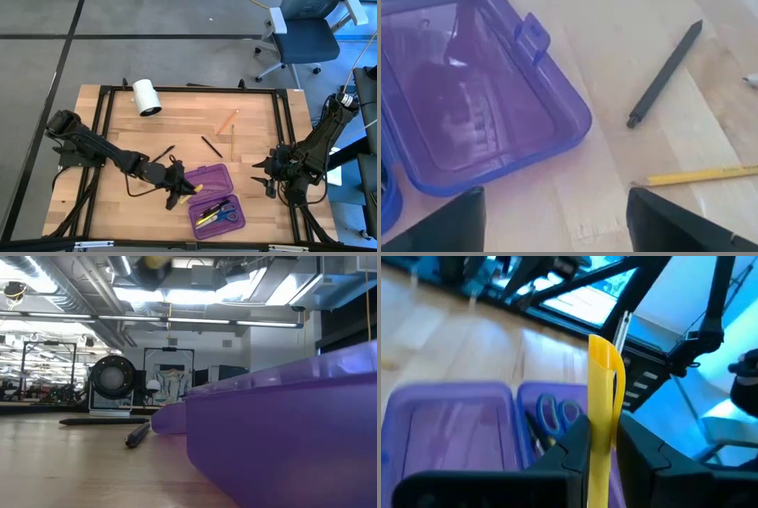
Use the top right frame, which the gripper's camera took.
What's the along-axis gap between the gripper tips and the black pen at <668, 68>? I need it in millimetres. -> 216 millimetres
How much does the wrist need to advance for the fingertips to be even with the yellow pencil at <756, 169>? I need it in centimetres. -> 14.2 centimetres
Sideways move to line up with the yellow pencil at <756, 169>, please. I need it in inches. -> 6.2 inches right
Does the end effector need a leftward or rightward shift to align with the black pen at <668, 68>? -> right
